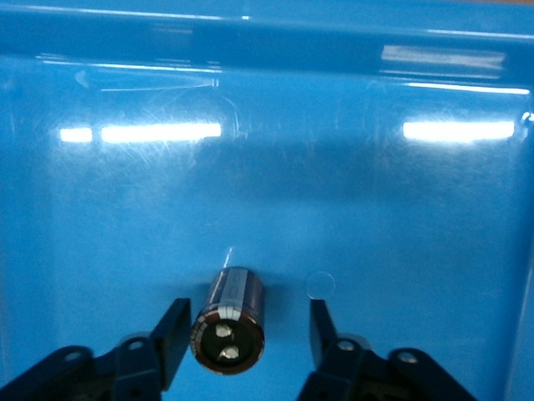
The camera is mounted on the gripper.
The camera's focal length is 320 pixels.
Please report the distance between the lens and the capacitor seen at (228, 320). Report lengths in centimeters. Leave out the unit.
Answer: 12.7
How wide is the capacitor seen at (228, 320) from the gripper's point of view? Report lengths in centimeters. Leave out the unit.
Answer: 2.7
